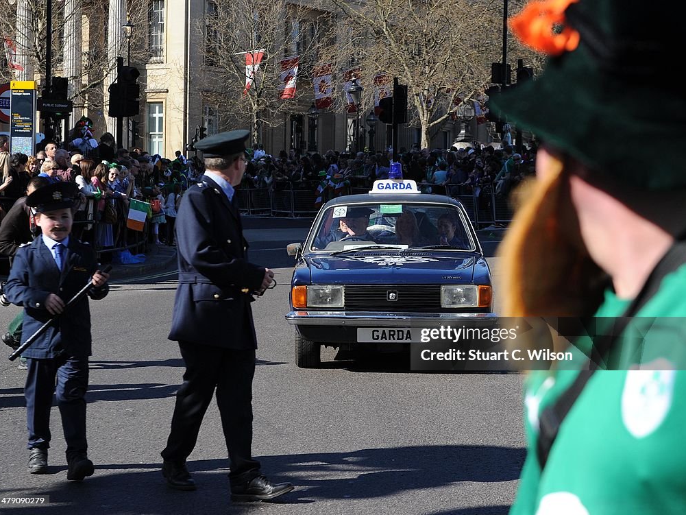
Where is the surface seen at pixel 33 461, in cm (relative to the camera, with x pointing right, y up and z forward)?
(-171, -113, 571)

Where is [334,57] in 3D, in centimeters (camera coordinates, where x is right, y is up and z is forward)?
(-36, 873, 4506)

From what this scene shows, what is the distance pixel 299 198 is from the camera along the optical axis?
32.3m

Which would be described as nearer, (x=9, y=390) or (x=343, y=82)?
(x=9, y=390)

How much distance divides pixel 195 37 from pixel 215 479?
4786 cm

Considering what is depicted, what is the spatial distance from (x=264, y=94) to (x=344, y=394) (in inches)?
1667

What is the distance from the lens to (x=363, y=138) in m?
61.6

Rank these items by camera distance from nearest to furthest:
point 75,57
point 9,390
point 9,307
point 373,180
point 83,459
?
point 83,459 < point 9,390 < point 9,307 < point 373,180 < point 75,57

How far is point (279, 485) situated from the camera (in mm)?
5371

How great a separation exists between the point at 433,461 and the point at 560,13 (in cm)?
515

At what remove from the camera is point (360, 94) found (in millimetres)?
42344

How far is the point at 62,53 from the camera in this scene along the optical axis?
141 ft

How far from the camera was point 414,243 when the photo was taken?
30.9 feet

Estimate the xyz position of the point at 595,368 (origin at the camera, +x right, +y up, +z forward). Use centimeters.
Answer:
(27, -12, 110)

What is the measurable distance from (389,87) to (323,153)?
19263mm

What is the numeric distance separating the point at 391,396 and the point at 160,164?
1659cm

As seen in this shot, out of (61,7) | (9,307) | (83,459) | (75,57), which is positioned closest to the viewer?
(83,459)

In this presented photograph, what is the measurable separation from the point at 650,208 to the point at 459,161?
97.2 ft

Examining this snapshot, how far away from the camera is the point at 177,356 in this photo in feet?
31.2

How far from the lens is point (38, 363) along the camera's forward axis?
569 cm

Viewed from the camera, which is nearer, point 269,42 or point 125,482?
point 125,482

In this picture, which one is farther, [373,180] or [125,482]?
[373,180]

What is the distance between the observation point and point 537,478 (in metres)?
1.19
